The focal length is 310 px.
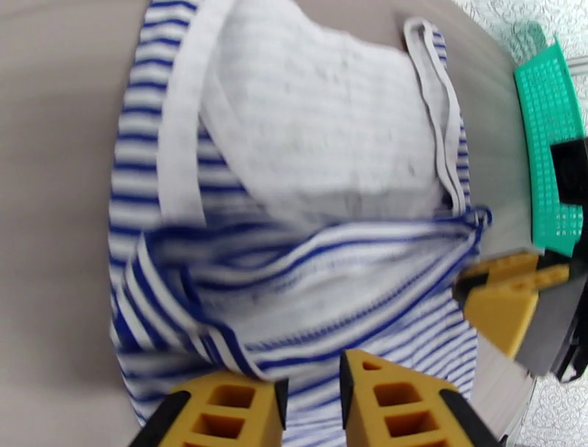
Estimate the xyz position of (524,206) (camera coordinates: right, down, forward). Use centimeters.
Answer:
(30.5, -1.9, 34.0)

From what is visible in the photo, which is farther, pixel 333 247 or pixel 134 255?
pixel 333 247

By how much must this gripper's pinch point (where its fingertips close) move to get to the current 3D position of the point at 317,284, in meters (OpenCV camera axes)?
(0.004, -0.023, 0.031)

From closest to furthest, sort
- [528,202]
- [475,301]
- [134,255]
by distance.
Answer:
[134,255]
[475,301]
[528,202]

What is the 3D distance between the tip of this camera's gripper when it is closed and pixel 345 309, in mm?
41

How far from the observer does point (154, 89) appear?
0.09 m

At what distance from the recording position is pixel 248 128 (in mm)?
114

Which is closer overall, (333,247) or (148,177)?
(148,177)

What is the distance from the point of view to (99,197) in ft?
0.28

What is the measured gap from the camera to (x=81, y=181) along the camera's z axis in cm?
8.1

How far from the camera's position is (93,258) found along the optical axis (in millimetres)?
82

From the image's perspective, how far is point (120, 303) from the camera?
7.6 centimetres

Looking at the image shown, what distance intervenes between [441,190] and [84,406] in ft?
0.73

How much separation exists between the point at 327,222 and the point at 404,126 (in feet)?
0.27

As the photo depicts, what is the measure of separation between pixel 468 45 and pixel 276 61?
0.28m

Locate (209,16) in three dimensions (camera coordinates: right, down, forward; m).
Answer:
(-0.037, -0.080, 0.097)

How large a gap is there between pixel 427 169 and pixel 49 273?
0.651ft

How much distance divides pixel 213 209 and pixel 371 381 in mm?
75

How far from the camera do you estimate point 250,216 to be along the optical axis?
112 mm

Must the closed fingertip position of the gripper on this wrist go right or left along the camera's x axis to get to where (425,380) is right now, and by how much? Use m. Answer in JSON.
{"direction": "right", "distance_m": 0.029}

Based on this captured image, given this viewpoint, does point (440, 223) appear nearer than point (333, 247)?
No

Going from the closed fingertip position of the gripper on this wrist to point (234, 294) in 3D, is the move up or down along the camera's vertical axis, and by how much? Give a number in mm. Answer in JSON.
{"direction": "up", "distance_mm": 23}

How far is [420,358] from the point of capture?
0.506 ft

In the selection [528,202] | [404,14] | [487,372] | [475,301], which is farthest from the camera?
[528,202]

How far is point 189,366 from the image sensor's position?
3.45 inches

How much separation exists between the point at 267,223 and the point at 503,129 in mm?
341

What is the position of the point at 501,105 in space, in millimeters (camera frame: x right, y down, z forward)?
(258, -148, 314)
